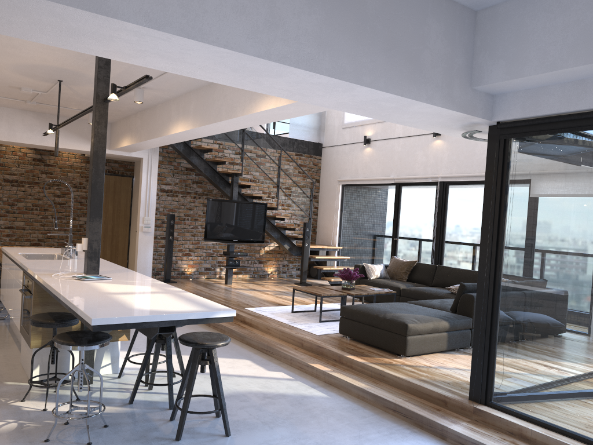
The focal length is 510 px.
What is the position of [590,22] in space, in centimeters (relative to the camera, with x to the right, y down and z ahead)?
(164, -116, 286)

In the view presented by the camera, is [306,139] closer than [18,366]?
No

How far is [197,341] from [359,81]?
192 centimetres

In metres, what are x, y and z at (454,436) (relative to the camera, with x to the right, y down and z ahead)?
(1.08, 1.40, 3.51)

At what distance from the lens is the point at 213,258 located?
994 cm

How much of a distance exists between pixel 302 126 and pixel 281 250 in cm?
266

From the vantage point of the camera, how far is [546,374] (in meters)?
3.42

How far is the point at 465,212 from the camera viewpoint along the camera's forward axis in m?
8.28

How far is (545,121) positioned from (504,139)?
0.38 metres

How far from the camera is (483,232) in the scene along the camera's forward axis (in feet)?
12.5

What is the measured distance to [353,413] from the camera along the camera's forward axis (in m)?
3.97

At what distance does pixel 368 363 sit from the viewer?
4.66 meters

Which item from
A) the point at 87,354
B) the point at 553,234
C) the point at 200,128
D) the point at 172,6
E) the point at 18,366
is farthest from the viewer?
the point at 200,128

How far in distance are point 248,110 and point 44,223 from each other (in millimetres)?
6677

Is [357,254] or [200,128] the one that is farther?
[357,254]

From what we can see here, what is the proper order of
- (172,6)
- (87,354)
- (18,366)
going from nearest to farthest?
(172,6), (87,354), (18,366)

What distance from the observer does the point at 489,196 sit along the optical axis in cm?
378

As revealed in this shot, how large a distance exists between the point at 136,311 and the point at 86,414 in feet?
3.20

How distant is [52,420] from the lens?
137 inches

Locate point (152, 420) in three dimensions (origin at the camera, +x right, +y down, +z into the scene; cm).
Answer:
(-101, 133, 359)

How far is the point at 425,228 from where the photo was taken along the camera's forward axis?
8.94 meters

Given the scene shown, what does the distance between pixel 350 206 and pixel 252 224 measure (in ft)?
7.59

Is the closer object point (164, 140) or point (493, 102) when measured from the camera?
point (493, 102)
